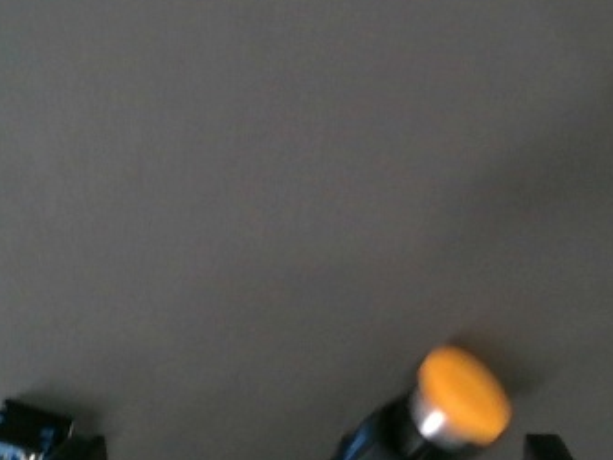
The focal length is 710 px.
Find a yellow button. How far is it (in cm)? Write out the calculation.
Pixel: (456, 382)
Edges: (433, 350), (495, 439)
Span in pixels = √((495 - 433)² + (439 - 350)²) = 108 px
Actual span ≈ 3.9 cm
Depth = focal length · actual span / span in pixels = 710 · 3.9 / 108 = 25.6 cm
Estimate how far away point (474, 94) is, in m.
0.257
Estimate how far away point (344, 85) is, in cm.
26.1
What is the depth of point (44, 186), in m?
0.282
